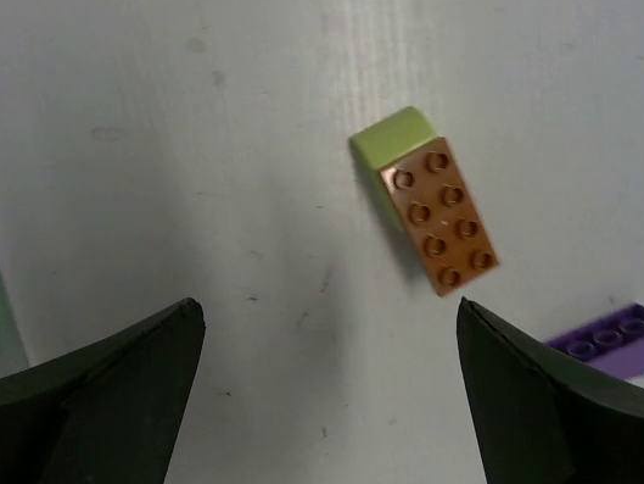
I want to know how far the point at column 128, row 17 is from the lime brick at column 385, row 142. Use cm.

11.8 centimeters

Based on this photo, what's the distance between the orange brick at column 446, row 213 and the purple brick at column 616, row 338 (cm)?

12.7 centimeters

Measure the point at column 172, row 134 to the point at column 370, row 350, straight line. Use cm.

14.0 centimeters

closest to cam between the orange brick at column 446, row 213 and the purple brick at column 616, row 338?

the orange brick

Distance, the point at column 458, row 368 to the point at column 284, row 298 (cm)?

10.3 centimeters

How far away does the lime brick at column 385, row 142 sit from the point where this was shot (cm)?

21.0 centimeters

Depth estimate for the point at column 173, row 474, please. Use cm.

24.4 centimeters

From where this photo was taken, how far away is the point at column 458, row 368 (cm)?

25.3 centimeters

